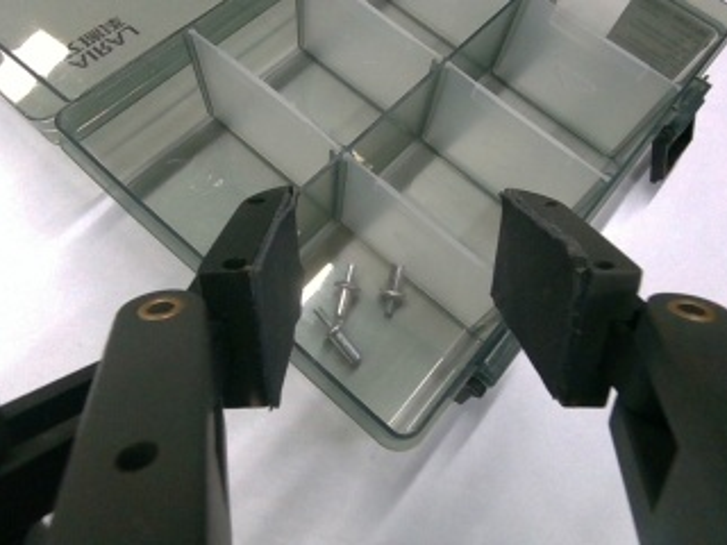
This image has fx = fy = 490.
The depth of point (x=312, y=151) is 6.0 in.
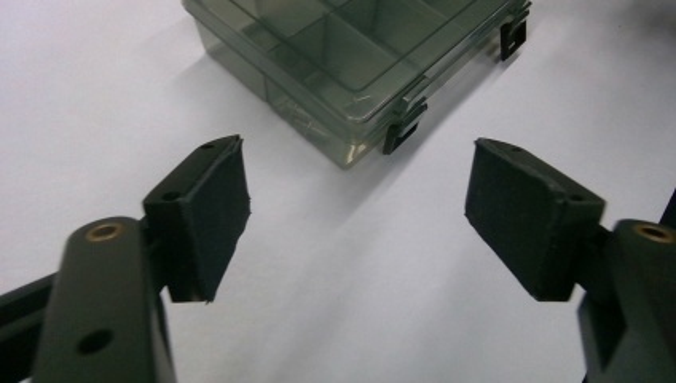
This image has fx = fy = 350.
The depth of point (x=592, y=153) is 8.5 in.
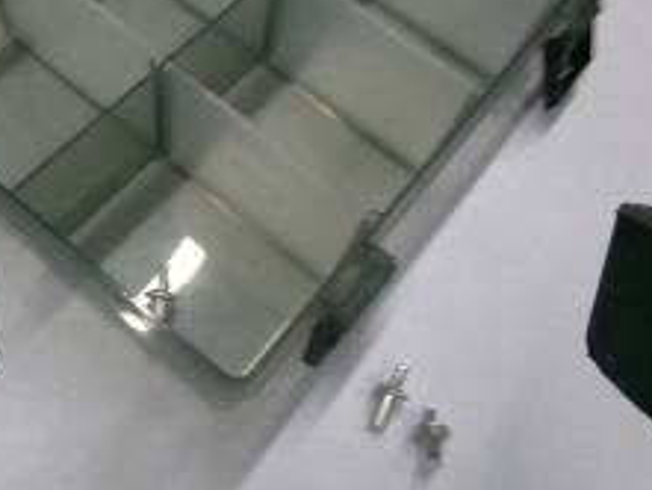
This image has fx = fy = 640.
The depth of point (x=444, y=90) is 6.8 in.
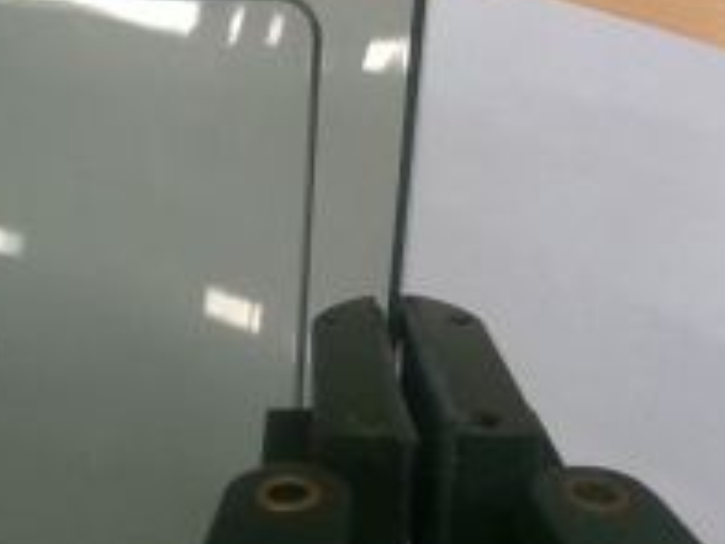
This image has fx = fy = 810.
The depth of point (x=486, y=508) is 3.0 in.
